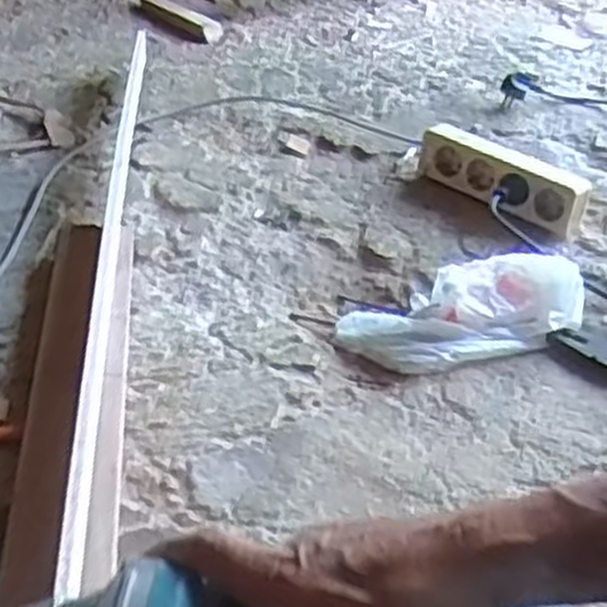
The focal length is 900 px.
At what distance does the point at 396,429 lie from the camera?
2.355 feet

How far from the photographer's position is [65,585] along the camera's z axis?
522 millimetres

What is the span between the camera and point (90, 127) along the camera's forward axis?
1102mm

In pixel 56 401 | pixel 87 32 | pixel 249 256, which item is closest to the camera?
pixel 56 401

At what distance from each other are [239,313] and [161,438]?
163mm

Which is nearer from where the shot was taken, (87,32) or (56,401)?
(56,401)

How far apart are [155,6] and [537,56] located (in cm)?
59.7

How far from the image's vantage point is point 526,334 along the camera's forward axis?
796 millimetres

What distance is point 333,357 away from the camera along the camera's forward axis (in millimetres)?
795

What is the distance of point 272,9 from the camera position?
1.42m

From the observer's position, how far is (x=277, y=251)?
922 millimetres

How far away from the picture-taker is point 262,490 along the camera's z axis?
665 mm

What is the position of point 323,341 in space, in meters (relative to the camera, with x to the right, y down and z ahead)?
(0.019, 0.034, 0.823)

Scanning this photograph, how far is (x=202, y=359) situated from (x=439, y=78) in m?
0.66

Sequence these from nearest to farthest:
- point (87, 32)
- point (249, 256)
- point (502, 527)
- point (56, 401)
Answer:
point (502, 527) < point (56, 401) < point (249, 256) < point (87, 32)

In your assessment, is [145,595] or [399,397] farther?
[399,397]

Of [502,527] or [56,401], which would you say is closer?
[502,527]

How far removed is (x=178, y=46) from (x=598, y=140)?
0.61 metres

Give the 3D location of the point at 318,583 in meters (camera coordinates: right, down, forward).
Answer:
(0.007, 0.115, 0.384)

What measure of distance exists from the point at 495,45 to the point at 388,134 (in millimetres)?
364

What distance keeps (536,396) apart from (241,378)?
248mm

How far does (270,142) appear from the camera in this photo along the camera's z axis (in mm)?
1103

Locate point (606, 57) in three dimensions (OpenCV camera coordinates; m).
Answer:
(0.461, -0.374, 1.314)
